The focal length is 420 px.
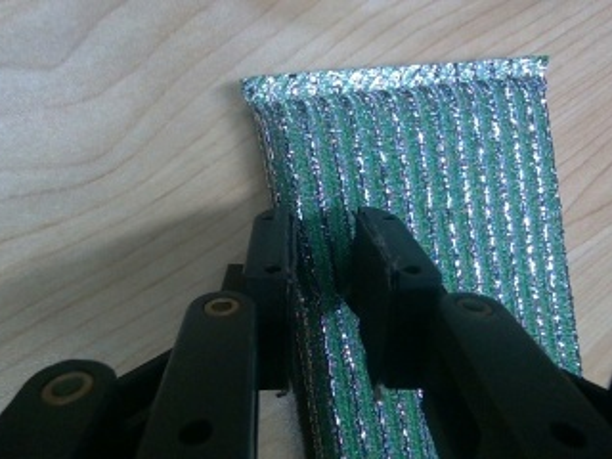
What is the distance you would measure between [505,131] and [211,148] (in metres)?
0.088

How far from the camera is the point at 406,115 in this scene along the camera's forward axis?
114 mm

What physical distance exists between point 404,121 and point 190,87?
0.059m

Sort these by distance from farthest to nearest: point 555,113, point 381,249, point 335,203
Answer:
point 555,113
point 335,203
point 381,249

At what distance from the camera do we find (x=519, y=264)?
130 mm

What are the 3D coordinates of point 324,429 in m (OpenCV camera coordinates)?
(0.004, 0.049, 0.102)

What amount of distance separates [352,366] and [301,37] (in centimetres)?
9.3

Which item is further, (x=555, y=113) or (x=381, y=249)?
(x=555, y=113)

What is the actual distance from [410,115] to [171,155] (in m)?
0.065

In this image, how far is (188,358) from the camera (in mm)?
60

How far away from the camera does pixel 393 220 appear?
0.095 metres

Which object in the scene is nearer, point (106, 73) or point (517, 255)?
point (106, 73)

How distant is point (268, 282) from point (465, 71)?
92mm

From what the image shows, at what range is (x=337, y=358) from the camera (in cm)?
10.2

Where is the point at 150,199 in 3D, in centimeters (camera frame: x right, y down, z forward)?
(-4.1, -0.8, 10.8)

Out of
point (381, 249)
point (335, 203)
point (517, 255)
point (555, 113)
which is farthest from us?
point (555, 113)

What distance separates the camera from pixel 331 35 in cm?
12.5

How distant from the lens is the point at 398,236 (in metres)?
0.088

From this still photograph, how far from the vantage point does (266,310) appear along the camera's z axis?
7.4 centimetres

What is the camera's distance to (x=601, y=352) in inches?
6.27

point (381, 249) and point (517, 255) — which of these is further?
point (517, 255)

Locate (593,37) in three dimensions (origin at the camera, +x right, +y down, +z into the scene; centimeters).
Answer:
(10.7, -7.2, 16.0)

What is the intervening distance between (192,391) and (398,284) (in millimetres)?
39
